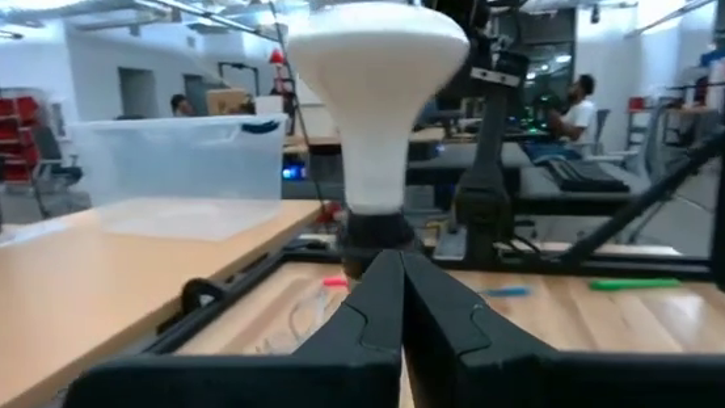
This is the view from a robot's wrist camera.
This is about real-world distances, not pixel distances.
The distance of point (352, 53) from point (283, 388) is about 186 millimetres.
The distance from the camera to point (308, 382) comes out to 35 millimetres.
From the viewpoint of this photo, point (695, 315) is 520 millimetres away.
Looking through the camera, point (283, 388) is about 35 millimetres away.
